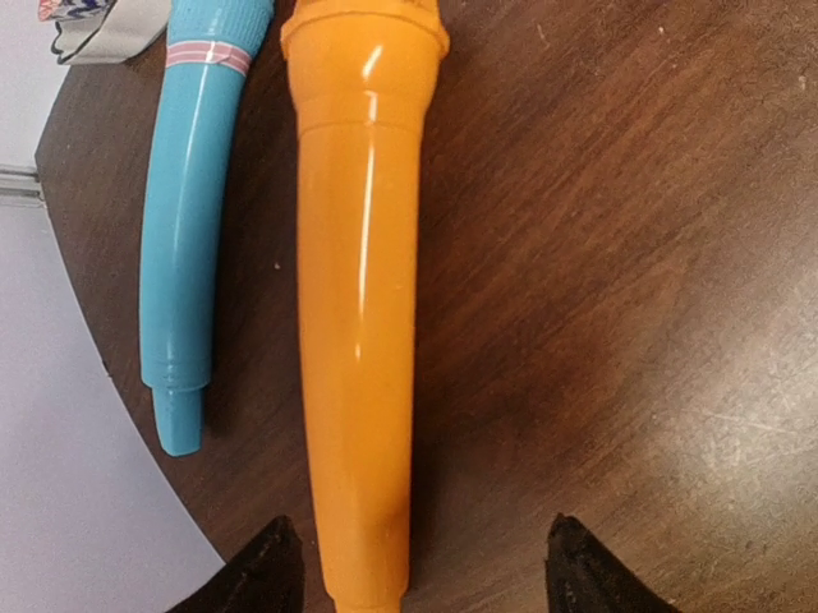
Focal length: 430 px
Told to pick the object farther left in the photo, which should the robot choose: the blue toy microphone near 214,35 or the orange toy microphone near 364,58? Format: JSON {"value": "the blue toy microphone"}
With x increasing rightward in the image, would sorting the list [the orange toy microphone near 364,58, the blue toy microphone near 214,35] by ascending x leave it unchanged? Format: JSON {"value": "no"}
